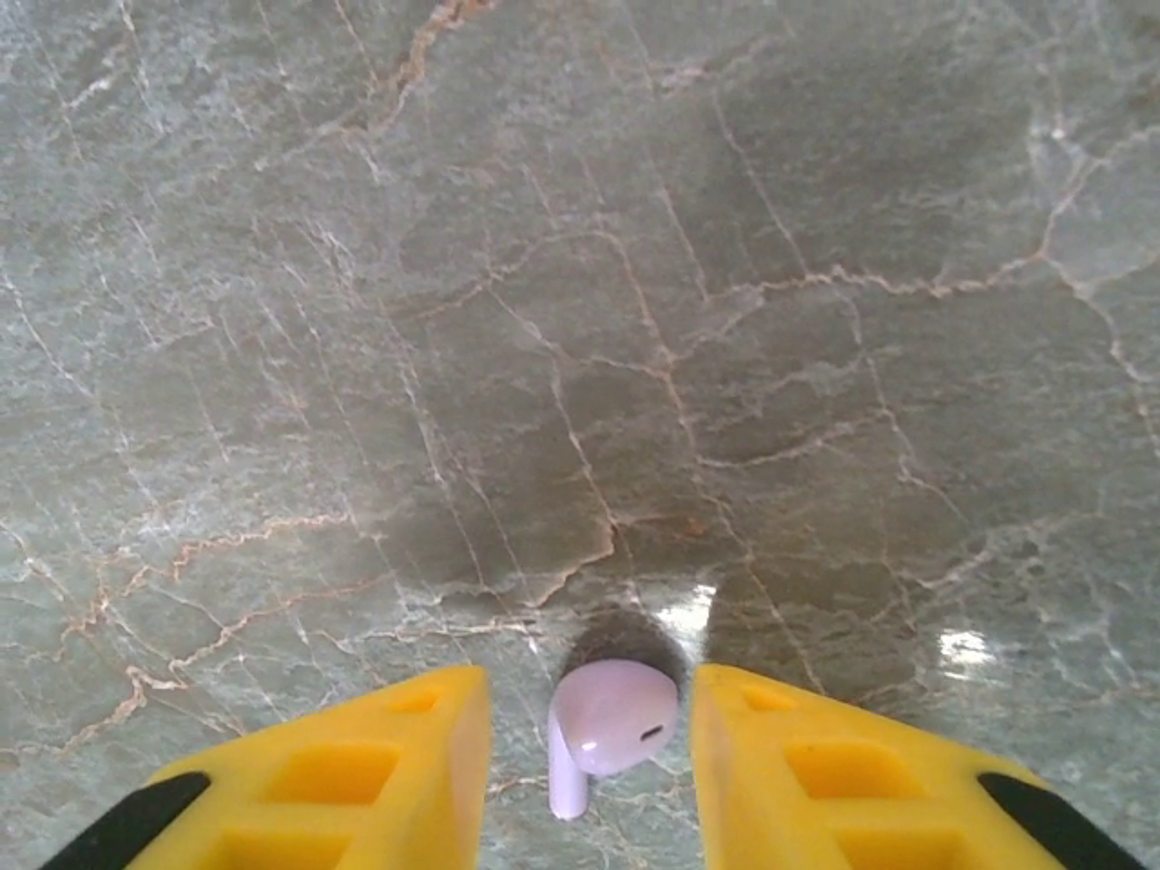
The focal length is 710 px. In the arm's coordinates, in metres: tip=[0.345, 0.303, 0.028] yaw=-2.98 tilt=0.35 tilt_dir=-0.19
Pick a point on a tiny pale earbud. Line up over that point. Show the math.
Tiny pale earbud: at (613, 707)
Where the gripper would land: (594, 686)
Error right in the image ≈ 0.003 m
Error up in the image ≈ -0.001 m
Image right, in the arm's axes = (cos(yaw), sin(yaw)) = (cos(-2.98), sin(-2.98)) = (-0.987, -0.161)
Image up, in the arm's axes = (-sin(yaw), cos(yaw)) = (0.161, -0.987)
Move = error right × image right + error up × image up = 0.003 × (-0.987, -0.161) + (-0.001) × (0.161, -0.987) = (-0.003, 0.001) m
Target = tip + move = (0.345, 0.303) + (-0.003, 0.001) = (0.342, 0.304) m
Distance to move = √((-0.003)² + 0.001²) = 0.003 m
Lined up before the move (within 0.02 m)? 0.003 < 0.02, so yes
